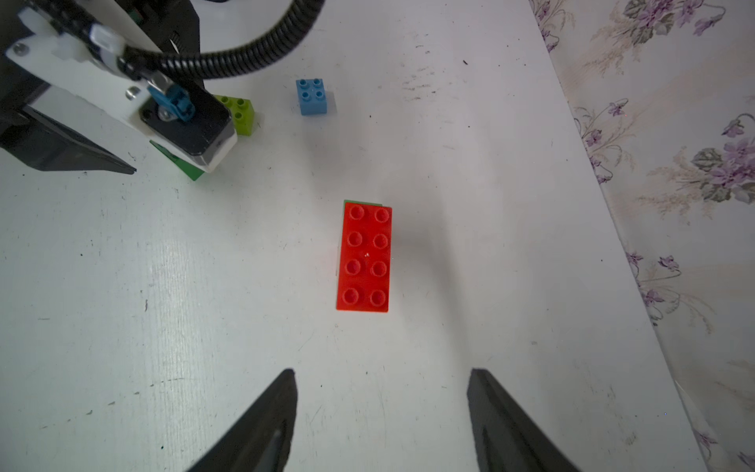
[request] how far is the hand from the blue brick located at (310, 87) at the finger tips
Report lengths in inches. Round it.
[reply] 13 inches
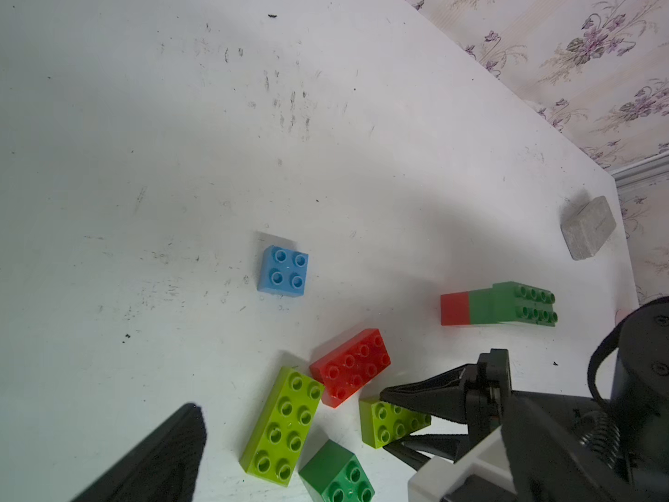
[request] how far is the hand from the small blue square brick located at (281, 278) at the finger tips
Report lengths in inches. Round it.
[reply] 6 inches
